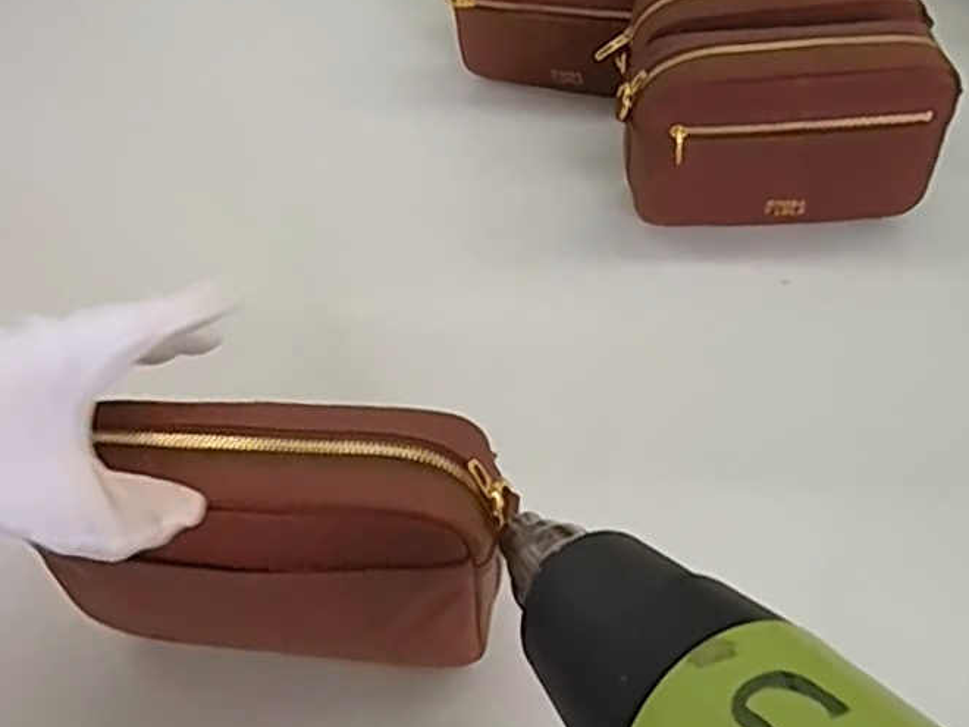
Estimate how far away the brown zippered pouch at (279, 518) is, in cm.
35.9
